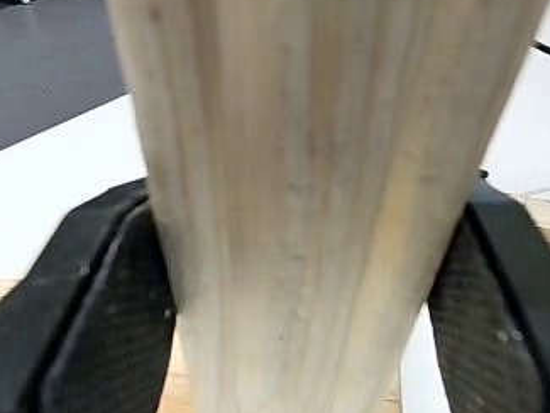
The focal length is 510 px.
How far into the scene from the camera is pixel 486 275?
64 millimetres

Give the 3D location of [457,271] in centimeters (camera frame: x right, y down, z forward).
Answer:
(2.7, 1.0, 7.4)

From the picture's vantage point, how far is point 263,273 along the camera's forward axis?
0.241ft

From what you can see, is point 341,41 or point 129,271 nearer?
point 341,41

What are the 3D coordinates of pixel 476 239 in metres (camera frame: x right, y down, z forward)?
(0.028, 0.005, 0.068)

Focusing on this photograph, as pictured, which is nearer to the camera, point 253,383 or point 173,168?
point 173,168

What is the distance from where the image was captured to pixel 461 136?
0.192 ft

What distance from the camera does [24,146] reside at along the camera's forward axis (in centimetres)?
50.0

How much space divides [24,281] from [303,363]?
4.4cm

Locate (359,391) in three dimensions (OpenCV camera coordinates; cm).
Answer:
(1.6, 3.4, 9.7)

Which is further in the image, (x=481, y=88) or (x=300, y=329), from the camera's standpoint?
(x=300, y=329)

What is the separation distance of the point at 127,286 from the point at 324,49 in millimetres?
44

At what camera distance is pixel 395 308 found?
78mm

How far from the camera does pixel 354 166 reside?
0.061m

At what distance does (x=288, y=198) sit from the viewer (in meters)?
0.065

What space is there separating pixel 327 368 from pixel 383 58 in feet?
0.186

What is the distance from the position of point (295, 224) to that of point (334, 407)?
49 mm

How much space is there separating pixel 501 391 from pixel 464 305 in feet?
0.044

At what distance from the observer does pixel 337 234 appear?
68 mm

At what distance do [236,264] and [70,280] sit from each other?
0.81 inches

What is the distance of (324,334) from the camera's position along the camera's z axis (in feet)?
0.269
